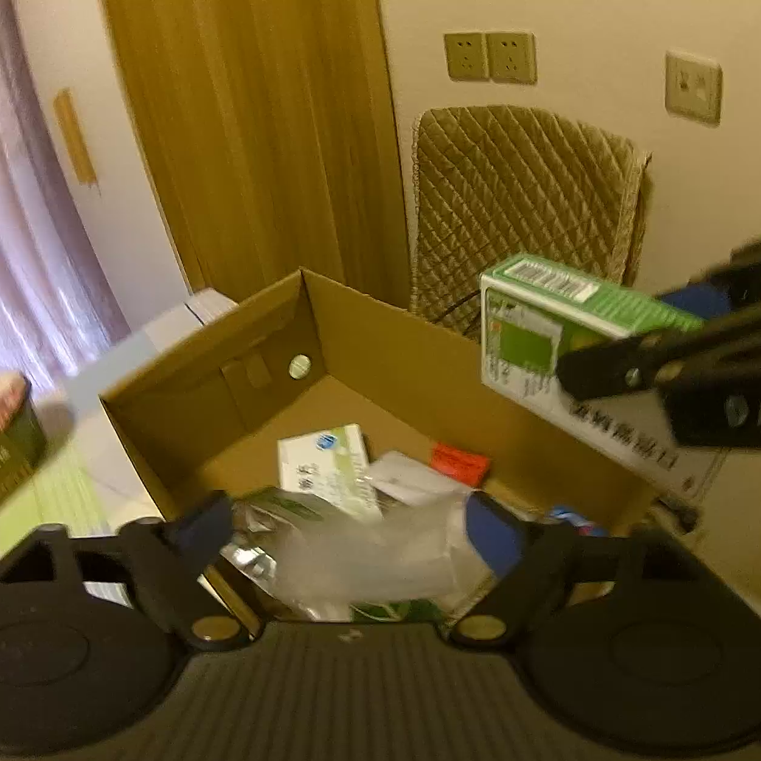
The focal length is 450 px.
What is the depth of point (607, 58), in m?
0.436
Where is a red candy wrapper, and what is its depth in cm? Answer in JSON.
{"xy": [469, 468], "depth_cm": 33.9}
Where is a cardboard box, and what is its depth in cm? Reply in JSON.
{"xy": [543, 308], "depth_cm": 15.1}
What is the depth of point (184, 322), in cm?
61.8
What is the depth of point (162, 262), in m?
0.697
